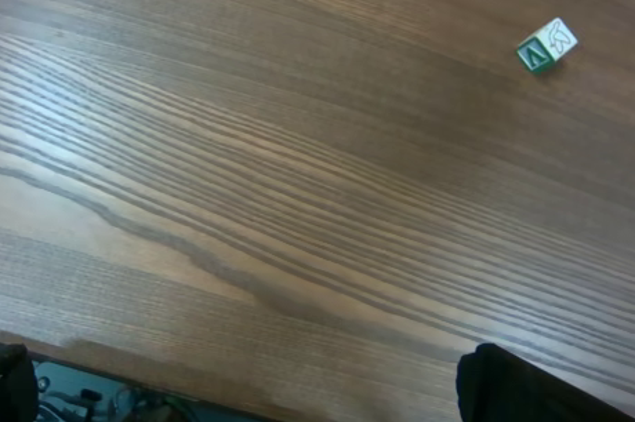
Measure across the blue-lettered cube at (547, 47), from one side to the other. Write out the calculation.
Actual span ≈ 3.2 cm
Opposite edges: (535, 32), (557, 60)
Apparent span = √((557 - 535)² + (60 - 32)²) = 36 px
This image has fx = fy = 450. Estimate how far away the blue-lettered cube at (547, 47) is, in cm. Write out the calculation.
Distance = focal length × actual span / apparent span = 450 × 3.2 / 36 = 40.0 cm
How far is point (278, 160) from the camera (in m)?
0.383
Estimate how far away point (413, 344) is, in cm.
38.0
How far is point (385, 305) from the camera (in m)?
0.381
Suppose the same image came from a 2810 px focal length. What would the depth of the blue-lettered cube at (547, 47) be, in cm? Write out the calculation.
Distance = focal length × actual span / apparent span = 2810 × 3.2 / 36 = 249.8 cm
